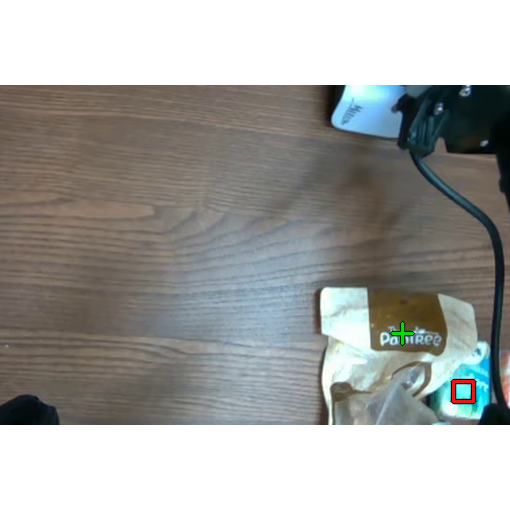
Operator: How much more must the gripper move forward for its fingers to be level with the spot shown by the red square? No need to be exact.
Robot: Roughly 10in.
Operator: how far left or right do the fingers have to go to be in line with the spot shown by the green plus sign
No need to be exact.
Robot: Right by 5in.
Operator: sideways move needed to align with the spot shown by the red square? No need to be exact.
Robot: Right by 8in.
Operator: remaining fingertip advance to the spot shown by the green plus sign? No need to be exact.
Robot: Roughly 10in.
